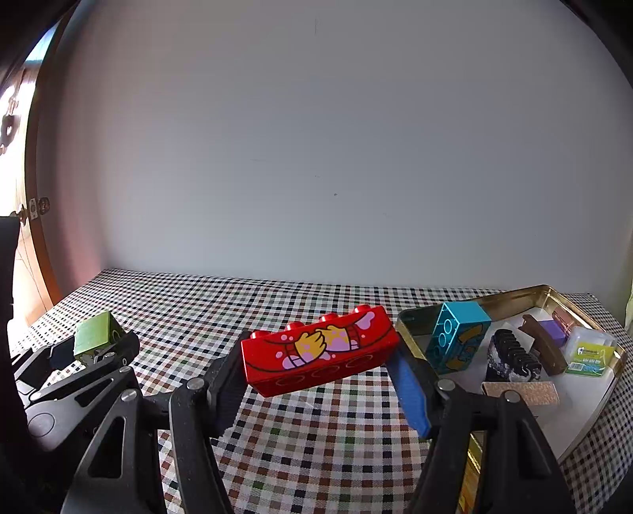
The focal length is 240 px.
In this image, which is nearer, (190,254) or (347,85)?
(347,85)

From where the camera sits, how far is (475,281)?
0.36 metres

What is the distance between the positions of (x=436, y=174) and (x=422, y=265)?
0.15 meters

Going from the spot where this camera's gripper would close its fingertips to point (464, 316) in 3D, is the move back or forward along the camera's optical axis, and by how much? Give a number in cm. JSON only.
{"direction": "forward", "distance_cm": 5.2}

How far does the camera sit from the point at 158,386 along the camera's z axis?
20.8cm

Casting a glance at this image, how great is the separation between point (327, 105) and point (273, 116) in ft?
0.27

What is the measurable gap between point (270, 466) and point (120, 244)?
579 millimetres

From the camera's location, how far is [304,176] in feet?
1.11

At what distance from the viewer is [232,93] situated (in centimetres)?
28.8

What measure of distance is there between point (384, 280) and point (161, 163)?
45.7cm

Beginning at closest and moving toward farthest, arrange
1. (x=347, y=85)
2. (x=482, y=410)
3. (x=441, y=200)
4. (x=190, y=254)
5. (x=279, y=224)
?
(x=482, y=410), (x=347, y=85), (x=441, y=200), (x=279, y=224), (x=190, y=254)

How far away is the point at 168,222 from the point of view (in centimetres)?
40.5

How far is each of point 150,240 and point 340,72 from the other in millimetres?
475

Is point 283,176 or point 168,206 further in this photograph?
point 168,206

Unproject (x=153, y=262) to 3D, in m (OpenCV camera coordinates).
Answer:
(-0.360, -0.022, 0.452)

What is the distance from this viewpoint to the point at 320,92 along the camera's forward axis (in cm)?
27.6

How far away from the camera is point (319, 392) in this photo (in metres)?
0.22

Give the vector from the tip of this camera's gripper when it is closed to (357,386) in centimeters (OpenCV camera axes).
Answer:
(4.0, 7.9, 9.7)

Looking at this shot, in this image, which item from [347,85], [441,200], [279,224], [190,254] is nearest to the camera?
[347,85]

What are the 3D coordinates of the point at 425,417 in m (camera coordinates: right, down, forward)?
(0.036, 0.048, 0.064)

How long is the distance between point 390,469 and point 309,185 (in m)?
0.36

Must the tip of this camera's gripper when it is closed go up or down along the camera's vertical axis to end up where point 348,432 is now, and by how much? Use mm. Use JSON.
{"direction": "down", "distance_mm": 103}

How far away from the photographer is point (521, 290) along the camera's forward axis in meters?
0.26

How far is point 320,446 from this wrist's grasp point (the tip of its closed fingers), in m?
0.12

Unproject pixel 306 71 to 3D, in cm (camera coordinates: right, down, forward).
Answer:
(-1.4, -28.8, 26.2)

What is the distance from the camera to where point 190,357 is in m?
0.26

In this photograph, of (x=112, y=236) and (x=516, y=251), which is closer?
(x=516, y=251)
